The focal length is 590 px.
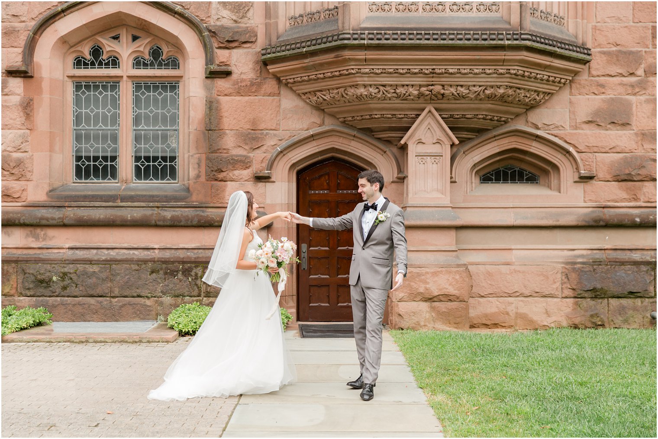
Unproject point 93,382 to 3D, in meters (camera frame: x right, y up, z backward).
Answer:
(-2.39, -1.65, -6.00)

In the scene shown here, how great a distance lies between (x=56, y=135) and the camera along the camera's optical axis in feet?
31.9

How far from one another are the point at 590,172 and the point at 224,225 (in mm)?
6234

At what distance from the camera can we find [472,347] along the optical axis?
7398 mm

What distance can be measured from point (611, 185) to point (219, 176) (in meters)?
6.30

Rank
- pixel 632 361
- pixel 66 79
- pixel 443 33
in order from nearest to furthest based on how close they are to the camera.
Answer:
pixel 632 361 < pixel 443 33 < pixel 66 79

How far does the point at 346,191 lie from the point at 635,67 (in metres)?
5.01

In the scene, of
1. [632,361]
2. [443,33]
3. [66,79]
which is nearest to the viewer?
[632,361]

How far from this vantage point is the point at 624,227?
9.49 m

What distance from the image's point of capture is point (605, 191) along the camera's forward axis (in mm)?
9508

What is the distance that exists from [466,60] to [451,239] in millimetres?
2670

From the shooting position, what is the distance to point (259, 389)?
18.4 feet

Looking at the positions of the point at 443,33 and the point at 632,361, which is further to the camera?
the point at 443,33

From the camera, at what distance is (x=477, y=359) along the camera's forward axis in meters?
6.77

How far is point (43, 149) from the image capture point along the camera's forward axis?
9578 millimetres

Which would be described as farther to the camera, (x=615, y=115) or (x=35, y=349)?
(x=615, y=115)

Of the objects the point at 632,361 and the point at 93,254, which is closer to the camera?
the point at 632,361

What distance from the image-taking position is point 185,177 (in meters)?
9.73

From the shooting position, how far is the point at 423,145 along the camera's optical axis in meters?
9.12

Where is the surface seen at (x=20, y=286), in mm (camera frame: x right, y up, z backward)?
(-4908, -1075, -9406)

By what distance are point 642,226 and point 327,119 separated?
5329 millimetres

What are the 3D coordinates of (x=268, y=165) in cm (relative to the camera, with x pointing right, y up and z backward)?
(-97, 87, -945)

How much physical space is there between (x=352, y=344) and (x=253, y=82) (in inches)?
174
